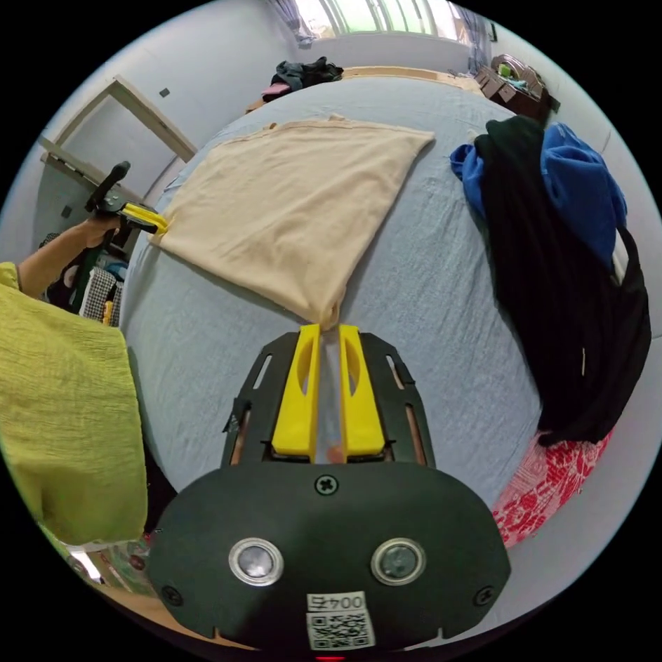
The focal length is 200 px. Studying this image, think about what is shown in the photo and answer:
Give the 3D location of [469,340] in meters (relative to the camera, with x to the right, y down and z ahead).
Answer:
(0.133, 0.008, 0.159)

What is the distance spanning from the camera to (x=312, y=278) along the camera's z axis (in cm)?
18.7

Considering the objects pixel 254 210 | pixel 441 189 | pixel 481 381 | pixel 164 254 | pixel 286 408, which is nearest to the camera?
pixel 286 408

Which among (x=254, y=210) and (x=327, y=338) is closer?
(x=327, y=338)

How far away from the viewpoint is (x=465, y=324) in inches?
6.39

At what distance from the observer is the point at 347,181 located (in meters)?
0.20

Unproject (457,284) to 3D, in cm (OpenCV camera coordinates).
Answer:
(12.7, -4.7, 17.0)

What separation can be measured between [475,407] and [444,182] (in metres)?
0.28

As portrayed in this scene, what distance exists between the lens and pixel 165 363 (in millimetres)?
252

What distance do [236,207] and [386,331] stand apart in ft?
1.02

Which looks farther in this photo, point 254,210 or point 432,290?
point 254,210

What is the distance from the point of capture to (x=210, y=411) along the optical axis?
0.21 meters

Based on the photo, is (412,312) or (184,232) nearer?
(412,312)

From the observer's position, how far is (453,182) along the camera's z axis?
0.19m

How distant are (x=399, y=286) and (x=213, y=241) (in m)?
0.29

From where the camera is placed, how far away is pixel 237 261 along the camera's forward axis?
23.5 centimetres

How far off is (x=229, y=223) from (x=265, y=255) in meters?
0.13

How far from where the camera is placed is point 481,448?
0.14 metres

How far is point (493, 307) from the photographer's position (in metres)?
0.16

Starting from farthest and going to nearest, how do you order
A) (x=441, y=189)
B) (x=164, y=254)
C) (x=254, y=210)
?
(x=164, y=254) > (x=254, y=210) > (x=441, y=189)

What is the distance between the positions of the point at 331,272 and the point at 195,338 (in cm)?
21.2

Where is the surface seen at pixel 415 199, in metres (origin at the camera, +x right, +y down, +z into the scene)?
(0.103, -0.163, 0.197)

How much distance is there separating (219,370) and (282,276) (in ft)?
0.46
